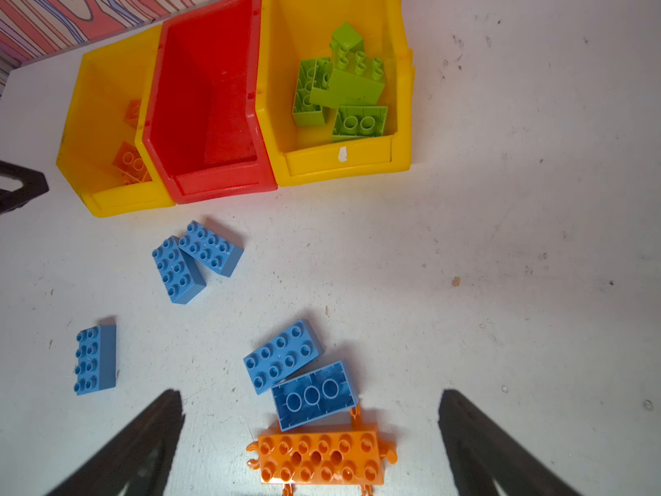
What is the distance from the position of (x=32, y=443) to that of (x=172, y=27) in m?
0.460

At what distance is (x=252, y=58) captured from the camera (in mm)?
248

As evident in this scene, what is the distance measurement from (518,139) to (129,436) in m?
0.319

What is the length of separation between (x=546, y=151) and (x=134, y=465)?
12.72 inches

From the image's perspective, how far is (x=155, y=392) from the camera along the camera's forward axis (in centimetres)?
27.2

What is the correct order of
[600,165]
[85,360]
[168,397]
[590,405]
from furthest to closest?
1. [85,360]
2. [600,165]
3. [590,405]
4. [168,397]

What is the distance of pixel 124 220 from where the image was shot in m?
0.339

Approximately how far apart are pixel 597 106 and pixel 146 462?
368mm

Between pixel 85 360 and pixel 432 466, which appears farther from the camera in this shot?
pixel 85 360

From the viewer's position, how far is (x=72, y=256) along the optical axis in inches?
13.56

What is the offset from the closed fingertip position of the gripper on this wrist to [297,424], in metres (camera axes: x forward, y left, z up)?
(0.121, 0.020, -0.078)

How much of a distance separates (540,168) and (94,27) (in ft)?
2.322

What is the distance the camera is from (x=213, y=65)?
1.092 feet

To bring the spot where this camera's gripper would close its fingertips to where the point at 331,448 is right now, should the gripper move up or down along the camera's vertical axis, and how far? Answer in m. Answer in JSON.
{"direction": "down", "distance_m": 0.091}

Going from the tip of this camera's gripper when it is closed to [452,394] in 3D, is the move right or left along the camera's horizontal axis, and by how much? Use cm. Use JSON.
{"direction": "right", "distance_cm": 4.6}

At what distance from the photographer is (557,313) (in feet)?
0.722

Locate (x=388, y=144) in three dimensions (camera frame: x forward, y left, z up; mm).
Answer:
(237, -47, 81)

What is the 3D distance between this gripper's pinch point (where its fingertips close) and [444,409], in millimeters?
45

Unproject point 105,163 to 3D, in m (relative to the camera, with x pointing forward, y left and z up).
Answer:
(0.330, 0.285, 0.100)

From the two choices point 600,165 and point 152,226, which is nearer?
point 600,165

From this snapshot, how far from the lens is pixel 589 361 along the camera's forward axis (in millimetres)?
209

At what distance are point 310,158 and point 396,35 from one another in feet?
0.366

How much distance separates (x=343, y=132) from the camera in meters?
0.279

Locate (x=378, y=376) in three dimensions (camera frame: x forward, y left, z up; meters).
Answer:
(0.234, -0.039, -0.099)

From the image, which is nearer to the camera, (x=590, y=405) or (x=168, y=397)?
(x=168, y=397)

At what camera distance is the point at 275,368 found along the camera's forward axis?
229 millimetres

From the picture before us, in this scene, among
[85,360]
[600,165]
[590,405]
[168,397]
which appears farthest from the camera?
[85,360]
